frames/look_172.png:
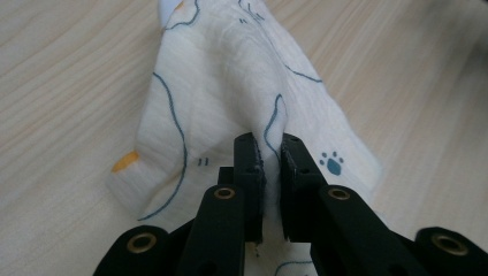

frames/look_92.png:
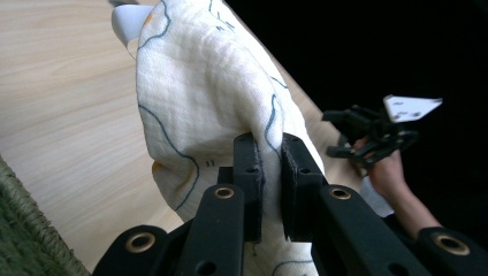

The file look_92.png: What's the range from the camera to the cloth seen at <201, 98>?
4.5 in
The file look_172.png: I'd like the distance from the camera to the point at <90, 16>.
6.5 in
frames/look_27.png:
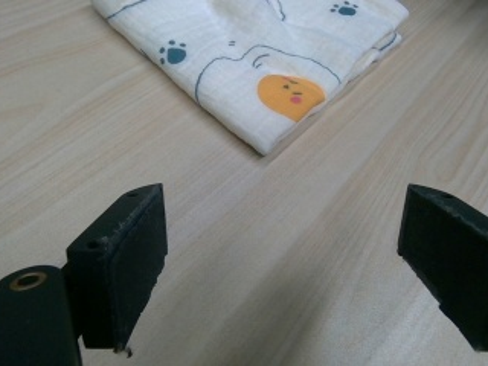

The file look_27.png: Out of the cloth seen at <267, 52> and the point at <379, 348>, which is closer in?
the point at <379, 348>
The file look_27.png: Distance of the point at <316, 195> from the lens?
6.0 in
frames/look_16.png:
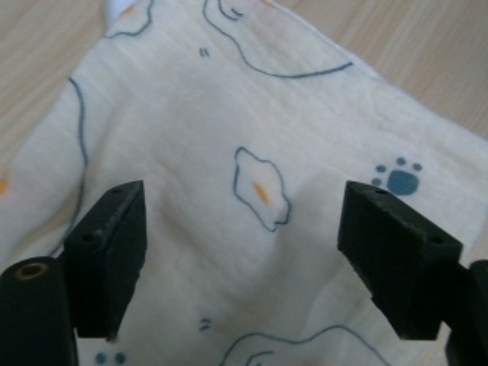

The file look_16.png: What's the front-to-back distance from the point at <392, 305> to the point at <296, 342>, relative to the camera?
1.4 in
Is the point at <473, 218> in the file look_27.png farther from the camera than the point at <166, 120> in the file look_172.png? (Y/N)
N
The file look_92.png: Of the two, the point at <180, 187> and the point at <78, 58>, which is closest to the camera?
the point at <180, 187>
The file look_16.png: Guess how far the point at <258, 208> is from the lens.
5.0 in
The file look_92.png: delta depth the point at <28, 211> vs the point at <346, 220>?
2.2 in
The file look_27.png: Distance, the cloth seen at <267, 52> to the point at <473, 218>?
5.4 in
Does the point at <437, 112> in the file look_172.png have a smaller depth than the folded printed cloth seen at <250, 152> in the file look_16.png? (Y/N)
N
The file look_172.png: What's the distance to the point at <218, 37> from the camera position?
4.6 in
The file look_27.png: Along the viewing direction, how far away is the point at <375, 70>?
8.0 in
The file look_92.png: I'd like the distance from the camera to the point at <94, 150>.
10.2 in
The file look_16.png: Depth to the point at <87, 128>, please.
5.1 in
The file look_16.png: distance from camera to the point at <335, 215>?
5.1 in
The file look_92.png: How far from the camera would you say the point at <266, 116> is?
3.7 in
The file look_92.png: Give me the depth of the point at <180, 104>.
4.5 in
